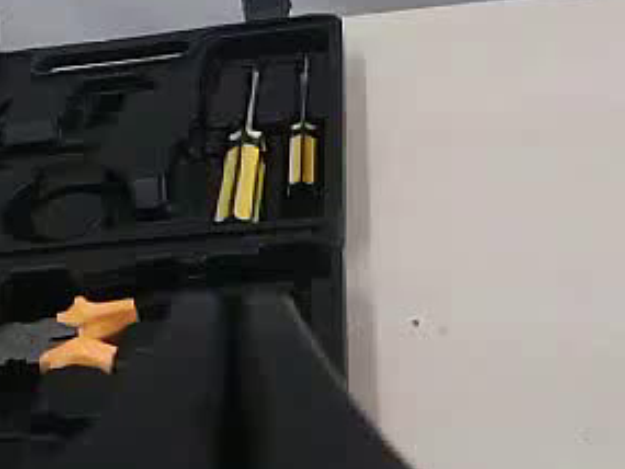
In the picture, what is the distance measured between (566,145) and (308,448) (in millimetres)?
453

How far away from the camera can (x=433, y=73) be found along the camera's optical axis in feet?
1.951

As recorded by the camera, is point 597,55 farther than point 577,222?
Yes

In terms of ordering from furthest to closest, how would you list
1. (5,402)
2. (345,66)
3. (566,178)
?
1. (345,66)
2. (566,178)
3. (5,402)

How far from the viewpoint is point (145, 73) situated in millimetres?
599

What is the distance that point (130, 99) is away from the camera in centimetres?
57.6

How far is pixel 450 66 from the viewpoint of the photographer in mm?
599

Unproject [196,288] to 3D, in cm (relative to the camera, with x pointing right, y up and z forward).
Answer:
(-4.8, -2.2, 44.9)

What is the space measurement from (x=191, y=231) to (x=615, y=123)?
0.211 m

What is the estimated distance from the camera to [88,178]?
513 millimetres

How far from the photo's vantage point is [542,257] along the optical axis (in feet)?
1.496

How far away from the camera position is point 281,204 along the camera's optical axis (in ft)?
1.608

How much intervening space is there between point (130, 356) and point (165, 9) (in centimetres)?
64.9

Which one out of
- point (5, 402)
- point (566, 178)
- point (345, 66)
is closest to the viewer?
point (5, 402)

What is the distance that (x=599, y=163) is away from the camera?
504 mm

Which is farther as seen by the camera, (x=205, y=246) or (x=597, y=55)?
(x=597, y=55)

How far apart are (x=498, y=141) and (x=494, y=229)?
0.230 feet

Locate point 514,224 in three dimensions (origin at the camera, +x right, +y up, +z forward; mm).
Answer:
(85, 5, 476)

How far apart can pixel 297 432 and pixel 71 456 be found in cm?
1.8

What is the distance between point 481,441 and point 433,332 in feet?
0.184

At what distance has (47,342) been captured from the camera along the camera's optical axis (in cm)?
41.9

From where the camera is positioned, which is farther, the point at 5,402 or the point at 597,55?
the point at 597,55

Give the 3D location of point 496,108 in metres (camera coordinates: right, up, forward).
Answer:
(0.093, 0.064, 0.555)
